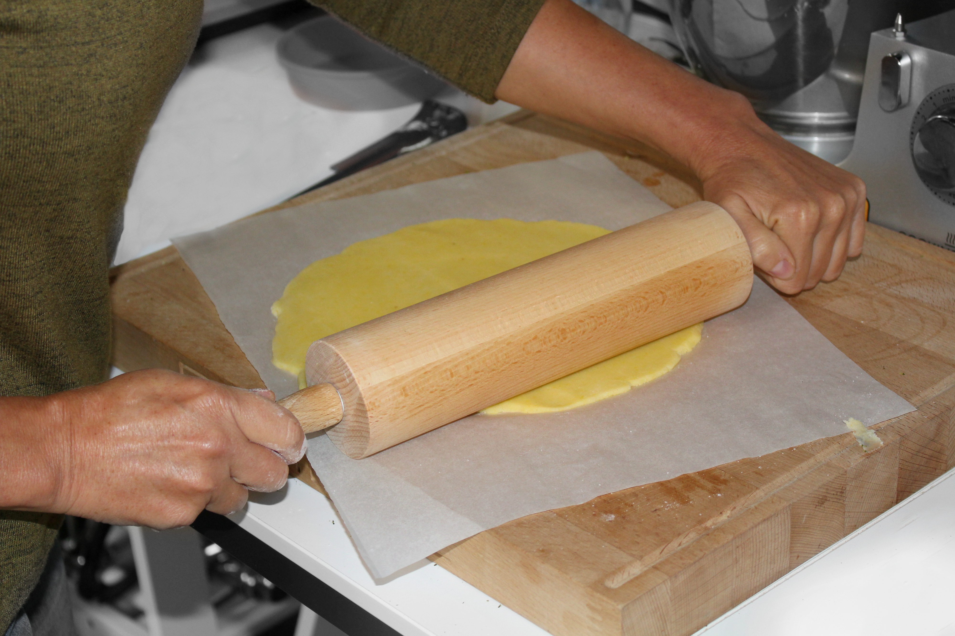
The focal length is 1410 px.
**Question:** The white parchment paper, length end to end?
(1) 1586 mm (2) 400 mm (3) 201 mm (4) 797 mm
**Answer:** 2

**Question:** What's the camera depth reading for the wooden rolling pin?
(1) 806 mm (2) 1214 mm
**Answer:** 1

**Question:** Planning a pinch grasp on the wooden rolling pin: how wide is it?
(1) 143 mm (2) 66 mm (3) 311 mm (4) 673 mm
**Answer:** 2

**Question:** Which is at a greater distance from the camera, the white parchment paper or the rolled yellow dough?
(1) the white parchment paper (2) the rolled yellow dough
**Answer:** 2

